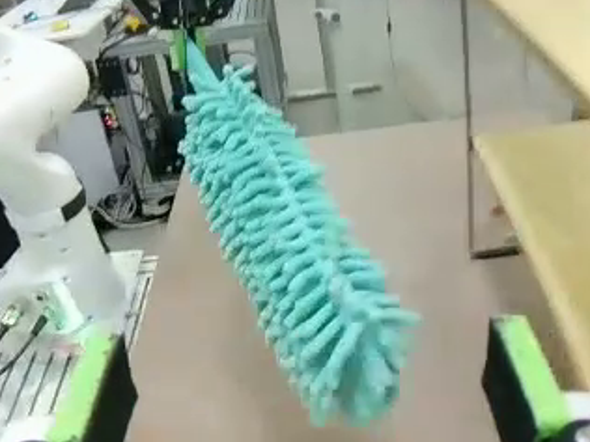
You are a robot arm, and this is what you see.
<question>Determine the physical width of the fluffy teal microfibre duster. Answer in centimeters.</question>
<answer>8.6</answer>
